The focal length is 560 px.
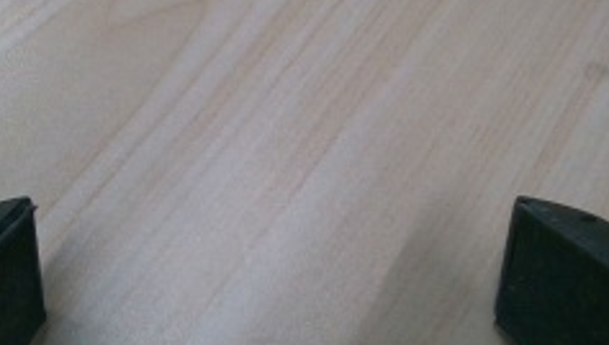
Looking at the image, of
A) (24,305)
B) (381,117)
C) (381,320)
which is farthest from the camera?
(381,117)

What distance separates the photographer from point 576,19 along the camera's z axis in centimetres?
15.1

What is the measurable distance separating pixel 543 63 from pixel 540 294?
78 millimetres

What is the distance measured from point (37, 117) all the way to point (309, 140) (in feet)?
0.199

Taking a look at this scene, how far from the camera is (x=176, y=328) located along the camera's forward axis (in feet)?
0.325

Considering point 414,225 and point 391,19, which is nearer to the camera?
point 414,225

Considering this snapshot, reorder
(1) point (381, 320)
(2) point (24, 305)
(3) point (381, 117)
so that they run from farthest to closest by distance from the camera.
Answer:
(3) point (381, 117), (1) point (381, 320), (2) point (24, 305)

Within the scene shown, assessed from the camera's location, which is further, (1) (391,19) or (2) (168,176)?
(1) (391,19)

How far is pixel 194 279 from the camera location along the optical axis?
10.4 centimetres

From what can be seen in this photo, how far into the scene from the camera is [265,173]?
0.117m

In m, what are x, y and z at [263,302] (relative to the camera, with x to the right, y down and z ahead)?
(-0.008, 0.024, 0.104)

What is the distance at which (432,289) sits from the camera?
0.358ft

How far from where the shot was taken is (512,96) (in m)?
0.136

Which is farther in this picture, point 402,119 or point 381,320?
point 402,119

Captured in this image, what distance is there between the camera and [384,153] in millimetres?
124

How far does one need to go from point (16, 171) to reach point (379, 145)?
0.078m

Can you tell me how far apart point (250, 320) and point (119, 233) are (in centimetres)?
3.1

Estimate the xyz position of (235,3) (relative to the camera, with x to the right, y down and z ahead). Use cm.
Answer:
(-1.8, -4.2, 14.0)

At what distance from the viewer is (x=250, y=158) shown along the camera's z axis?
4.68 inches

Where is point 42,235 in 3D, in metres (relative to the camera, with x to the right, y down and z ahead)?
(-0.052, 0.013, 0.104)

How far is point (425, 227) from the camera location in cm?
11.6

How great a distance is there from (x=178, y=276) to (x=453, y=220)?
0.183 feet

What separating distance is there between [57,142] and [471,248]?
0.288 ft
